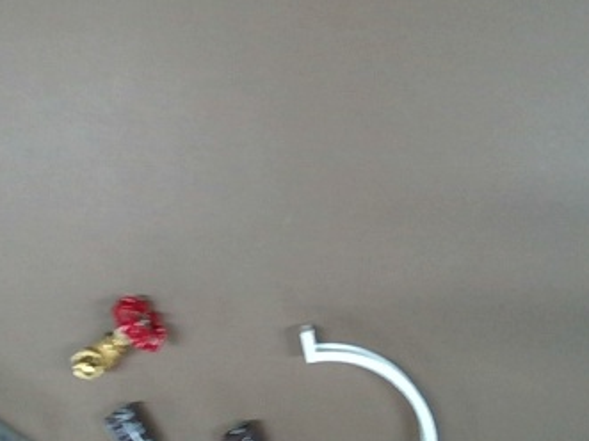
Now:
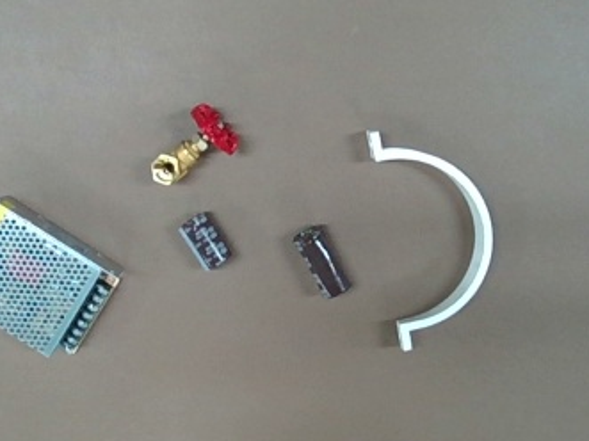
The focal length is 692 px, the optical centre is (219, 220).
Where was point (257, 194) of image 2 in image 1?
[187, 385]
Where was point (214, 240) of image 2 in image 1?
[141, 436]
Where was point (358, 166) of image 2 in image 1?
[293, 361]
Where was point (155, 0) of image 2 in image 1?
[84, 184]
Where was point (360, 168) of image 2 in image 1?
[295, 362]
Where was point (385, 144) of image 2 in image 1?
[321, 342]
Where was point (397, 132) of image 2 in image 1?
[336, 325]
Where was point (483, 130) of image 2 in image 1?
[428, 327]
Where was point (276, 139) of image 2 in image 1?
[208, 329]
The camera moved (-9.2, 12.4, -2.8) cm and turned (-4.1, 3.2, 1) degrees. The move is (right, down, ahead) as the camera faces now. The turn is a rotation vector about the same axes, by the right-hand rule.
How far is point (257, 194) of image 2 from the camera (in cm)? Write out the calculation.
Same point in image 1: (187, 385)
Lens distortion: small
Without the rotation = (187, 385) rotated by (4.1, -3.2, -1) degrees = (151, 335)
Shift in y = 335 − 194 = 141 px
Pixels from centre = 335 − 220 = 115 px
Depth = (focal length × move down − pixels from centre × move ahead) ÷ shift = (692 × 12.4 − 115 × (-2.8)) ÷ 141 = (8580.8 − (-322)) ÷ 141 = 8902.8 ÷ 141 = 63.1 cm
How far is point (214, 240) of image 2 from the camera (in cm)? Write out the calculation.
Same point in image 1: (141, 436)
Lens distortion: small
Without the rotation = (141, 436) rotated by (4.1, -3.2, -1) degrees = (107, 386)
Shift in y = 386 − 240 = 146 px
Pixels from centre = 386 − 220 = 166 px
Depth = (focal length × move down − pixels from centre × move ahead) ÷ shift = (692 × 12.4 − 166 × (-2.8)) ÷ 146 = (8580.8 − (-464.8)) ÷ 146 = 9045.6 ÷ 146 = 62.0 cm
